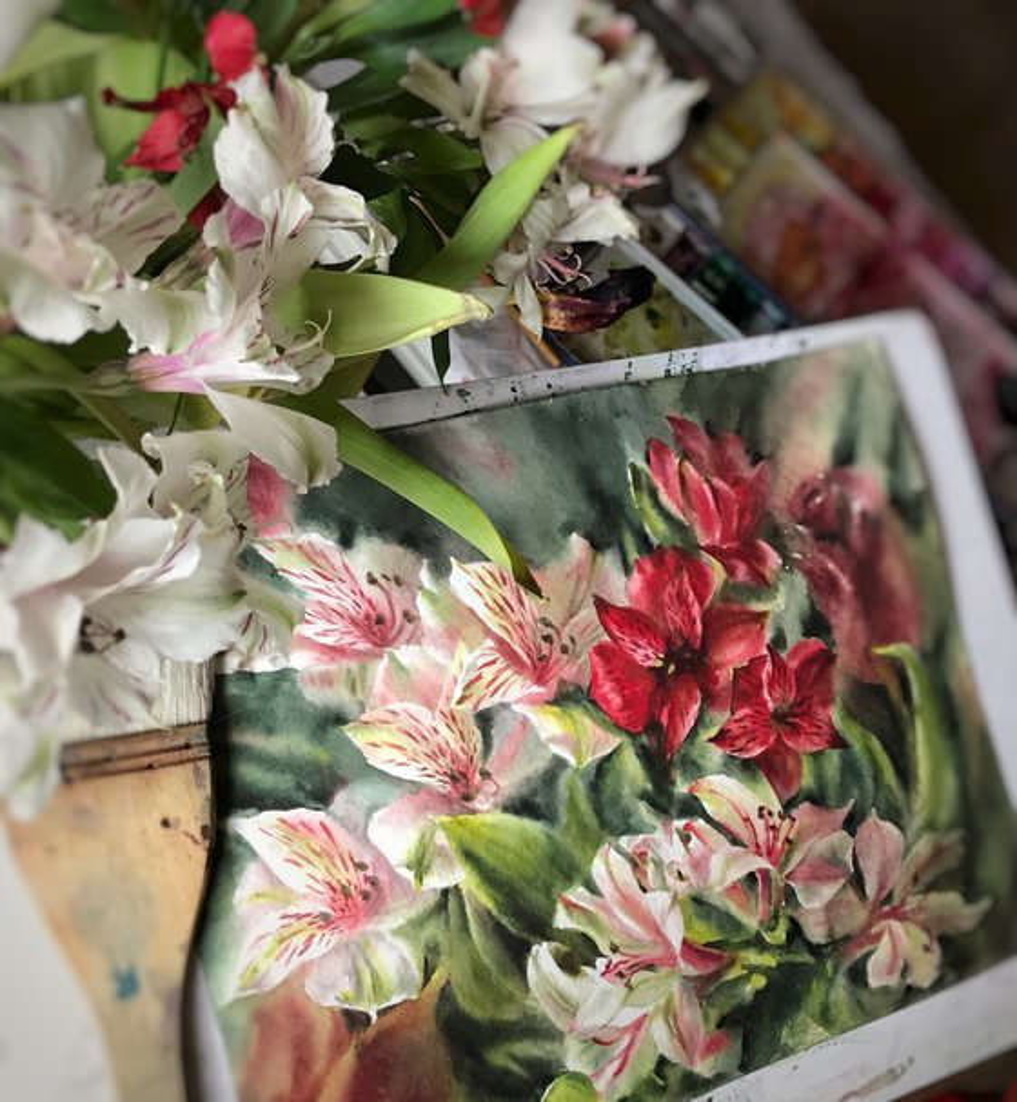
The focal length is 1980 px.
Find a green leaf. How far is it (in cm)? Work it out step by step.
Pixel: (425, 491)
Opposite edges: (333, 420), (536, 585)
Size in pixels = √((536 - 333)² + (585 - 420)²) = 262 px
Real size ≈ 7.3 cm
Depth = focal length · real size / size in pixels = 1980 · 7.3 / 262 = 55.2 cm
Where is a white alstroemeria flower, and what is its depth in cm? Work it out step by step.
Pixel: (229, 509)
Opposite edges: (187, 432), (280, 667)
Size in pixels = √((280 - 187)² + (667 - 432)²) = 253 px
Real size ≈ 6.2 cm
Depth = focal length · real size / size in pixels = 1980 · 6.2 / 253 = 48.5 cm
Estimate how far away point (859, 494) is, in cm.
72.6
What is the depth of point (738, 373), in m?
0.697
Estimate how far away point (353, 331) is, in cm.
51.5
